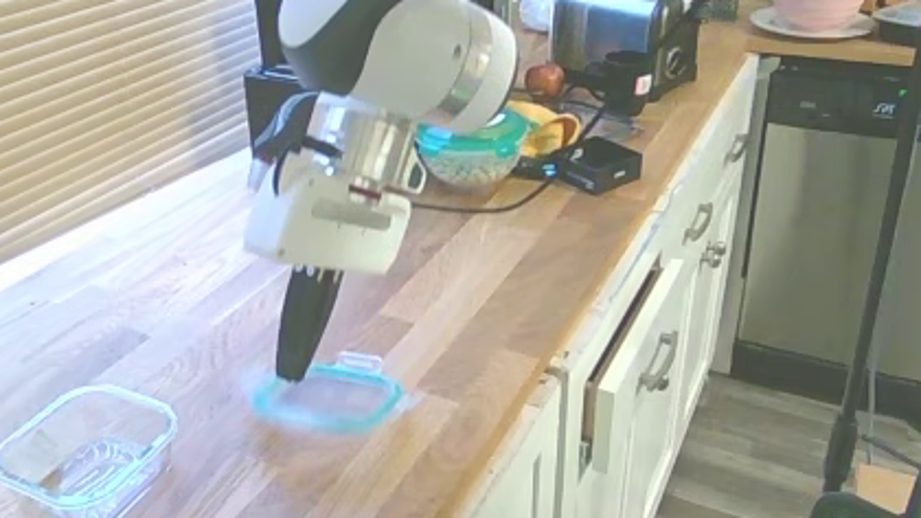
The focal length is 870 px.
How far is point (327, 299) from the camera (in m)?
0.73
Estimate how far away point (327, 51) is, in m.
0.56
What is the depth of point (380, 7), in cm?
53.5
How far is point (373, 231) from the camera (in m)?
0.75
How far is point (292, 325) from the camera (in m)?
0.71
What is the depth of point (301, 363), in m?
0.72
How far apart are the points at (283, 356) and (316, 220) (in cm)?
13.1
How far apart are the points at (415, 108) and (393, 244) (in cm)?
20.2
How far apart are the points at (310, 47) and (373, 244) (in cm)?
23.9
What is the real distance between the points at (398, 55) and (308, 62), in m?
0.06
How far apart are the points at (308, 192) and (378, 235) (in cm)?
13.2
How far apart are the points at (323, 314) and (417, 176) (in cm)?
14.6
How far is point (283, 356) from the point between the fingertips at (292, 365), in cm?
1.2
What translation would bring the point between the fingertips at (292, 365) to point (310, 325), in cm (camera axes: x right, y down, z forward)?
1.6, -3.5, -1.4
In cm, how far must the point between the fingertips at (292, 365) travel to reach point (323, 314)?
4.9
